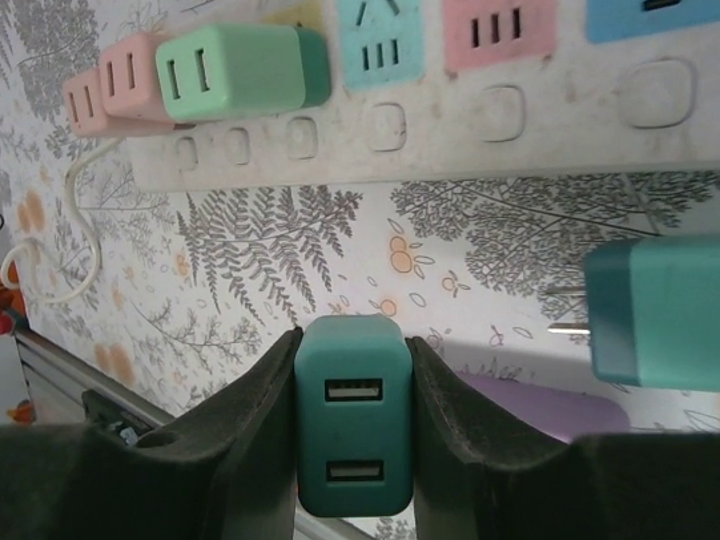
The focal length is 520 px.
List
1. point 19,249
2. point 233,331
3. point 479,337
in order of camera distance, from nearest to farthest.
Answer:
point 479,337, point 233,331, point 19,249

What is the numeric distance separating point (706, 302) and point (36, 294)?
0.611 metres

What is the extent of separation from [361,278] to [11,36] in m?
0.410

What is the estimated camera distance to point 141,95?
0.188 m

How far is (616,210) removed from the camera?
16.7 cm

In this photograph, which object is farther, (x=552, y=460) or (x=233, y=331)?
(x=233, y=331)

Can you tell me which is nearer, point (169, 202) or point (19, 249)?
point (169, 202)

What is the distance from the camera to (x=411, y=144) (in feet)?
0.575

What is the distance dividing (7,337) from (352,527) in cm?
57.6

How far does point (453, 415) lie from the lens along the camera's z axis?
8.8 centimetres

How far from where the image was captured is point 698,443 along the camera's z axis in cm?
3.4

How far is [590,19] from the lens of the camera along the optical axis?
0.433 ft

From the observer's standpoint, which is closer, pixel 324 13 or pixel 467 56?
pixel 467 56

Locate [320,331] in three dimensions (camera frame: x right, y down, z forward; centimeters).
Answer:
(-0.9, 1.5, 12.3)

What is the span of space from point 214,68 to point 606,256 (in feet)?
0.424

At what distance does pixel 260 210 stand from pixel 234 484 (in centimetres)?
22.5

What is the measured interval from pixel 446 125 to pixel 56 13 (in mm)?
358

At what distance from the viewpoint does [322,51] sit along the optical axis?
7.40 inches

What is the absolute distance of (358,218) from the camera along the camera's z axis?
0.239m

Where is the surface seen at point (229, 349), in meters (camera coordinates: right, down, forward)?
(-0.084, 0.051, 0.336)

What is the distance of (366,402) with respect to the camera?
11.2cm

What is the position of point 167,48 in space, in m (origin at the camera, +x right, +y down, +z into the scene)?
(-0.064, -0.074, 0.175)

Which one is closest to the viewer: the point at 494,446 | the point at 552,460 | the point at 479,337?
the point at 552,460
